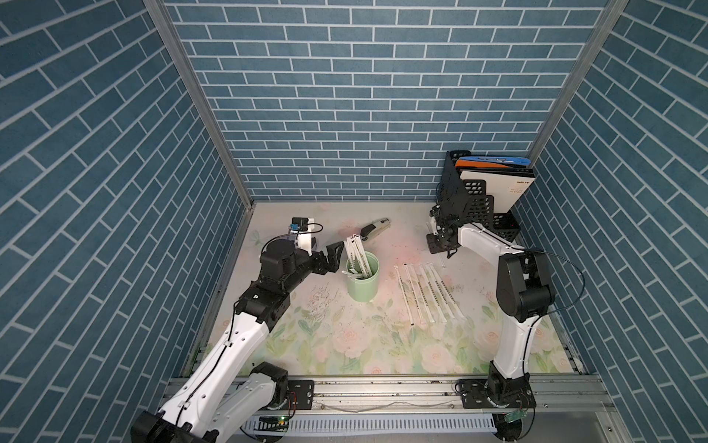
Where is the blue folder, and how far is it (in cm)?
(510, 162), 96.9 cm
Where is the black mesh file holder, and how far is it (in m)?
(456, 194), 0.971 m
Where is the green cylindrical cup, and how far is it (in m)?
(364, 289), 0.874 m
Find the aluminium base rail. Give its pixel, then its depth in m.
(552, 394), 0.773 m
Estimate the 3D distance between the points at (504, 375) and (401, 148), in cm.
80.5
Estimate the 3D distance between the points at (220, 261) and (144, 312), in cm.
36.6
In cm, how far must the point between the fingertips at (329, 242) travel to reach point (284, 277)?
21.1
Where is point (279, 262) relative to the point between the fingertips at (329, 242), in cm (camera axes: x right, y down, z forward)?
-6.8, 2.6, -21.3
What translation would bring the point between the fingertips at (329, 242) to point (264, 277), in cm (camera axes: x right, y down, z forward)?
-10.5, 5.9, -19.3
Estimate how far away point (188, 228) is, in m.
0.858
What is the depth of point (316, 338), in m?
0.854
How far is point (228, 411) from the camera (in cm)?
50.9
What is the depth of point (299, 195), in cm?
125.2
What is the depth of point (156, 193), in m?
0.728
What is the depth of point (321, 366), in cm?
80.9
